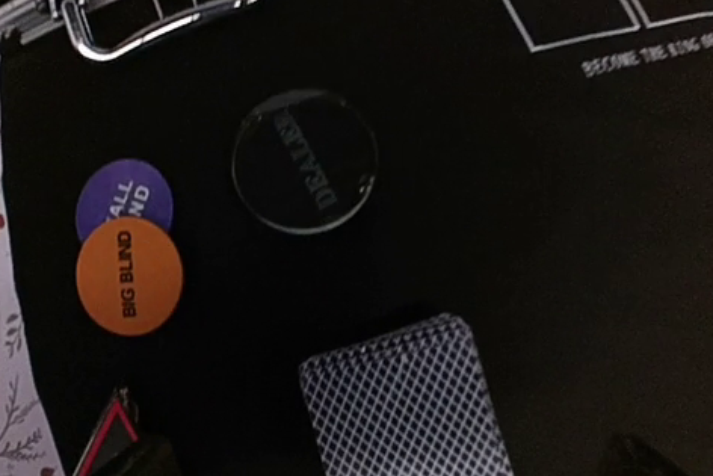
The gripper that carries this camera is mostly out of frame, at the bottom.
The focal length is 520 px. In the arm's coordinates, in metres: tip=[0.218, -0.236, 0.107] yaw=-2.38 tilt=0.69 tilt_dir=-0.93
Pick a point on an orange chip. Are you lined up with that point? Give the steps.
Orange chip: pixel (127, 268)
Spot straight below the gripper: (368, 413)
Error right in the image ≈ -0.097 m
Error up in the image ≈ 0.050 m
Image right, in the arm's axes = (cos(yaw), sin(yaw)) = (cos(-2.38), sin(-2.38)) = (-0.724, -0.690)
Image up, in the arm's axes = (-sin(yaw), cos(yaw)) = (0.690, -0.724)
Move = error right × image right + error up × image up = -0.097 × (-0.724, -0.690) + 0.050 × (0.690, -0.724) = (0.105, 0.031) m
Target = tip + move = (0.218, -0.236) + (0.105, 0.031) = (0.323, -0.205) m
Distance to move = √(0.105² + 0.031²) = 0.109 m
Lined up (within 0.02 m)? 0.109 ≥ 0.02, so no
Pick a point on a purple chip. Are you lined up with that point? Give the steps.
Purple chip: pixel (127, 186)
Spot straight below the gripper: (368, 413)
Error right in the image ≈ -0.102 m
Error up in the image ≈ 0.085 m
Image right, in the arm's axes = (cos(yaw), sin(yaw)) = (cos(-2.38), sin(-2.38)) = (-0.724, -0.690)
Image up, in the arm's axes = (-sin(yaw), cos(yaw)) = (0.690, -0.724)
Move = error right × image right + error up × image up = -0.102 × (-0.724, -0.690) + 0.085 × (0.690, -0.724) = (0.132, 0.009) m
Target = tip + move = (0.218, -0.236) + (0.132, 0.009) = (0.350, -0.227) m
Distance to move = √(0.132² + 0.009²) = 0.132 m
Lined up (within 0.02 m)? 0.132 ≥ 0.02, so no
